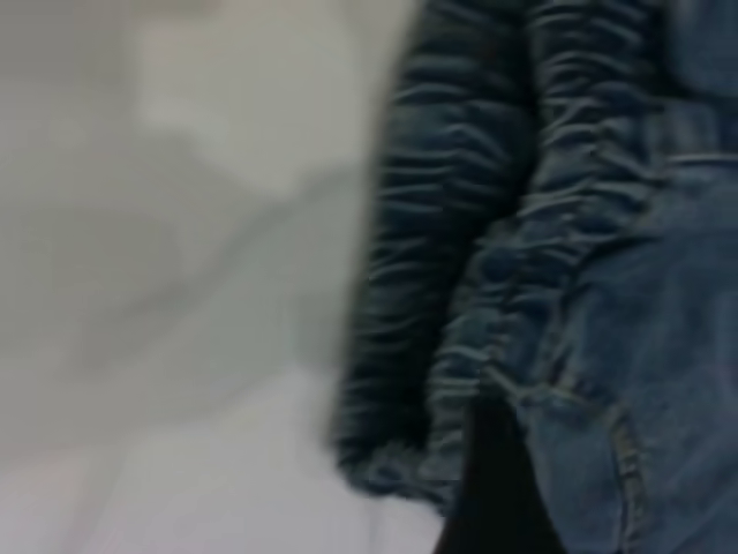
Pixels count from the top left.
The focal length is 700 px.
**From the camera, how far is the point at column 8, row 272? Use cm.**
25

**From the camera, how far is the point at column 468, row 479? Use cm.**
10

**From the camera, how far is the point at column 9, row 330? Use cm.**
25

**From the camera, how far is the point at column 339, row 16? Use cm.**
27

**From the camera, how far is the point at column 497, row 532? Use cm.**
9

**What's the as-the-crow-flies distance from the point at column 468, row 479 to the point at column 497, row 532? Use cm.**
1

